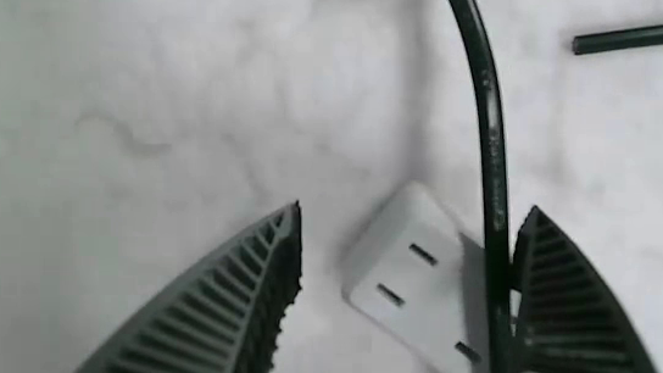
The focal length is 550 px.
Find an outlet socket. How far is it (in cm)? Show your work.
Position in the image: (412, 284)
Edge pixels: (401, 341), (476, 244)
Span in the image = √((476 - 401)² + (341 - 244)²) = 123 px
Actual span ≈ 3.2 cm
Depth = focal length · actual span / span in the image = 550 · 3.2 / 123 = 14.3 cm
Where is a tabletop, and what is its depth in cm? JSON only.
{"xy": [127, 10], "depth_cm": 14.3}
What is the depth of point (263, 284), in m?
0.10
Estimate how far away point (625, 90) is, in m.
0.13
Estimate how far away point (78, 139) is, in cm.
15.0
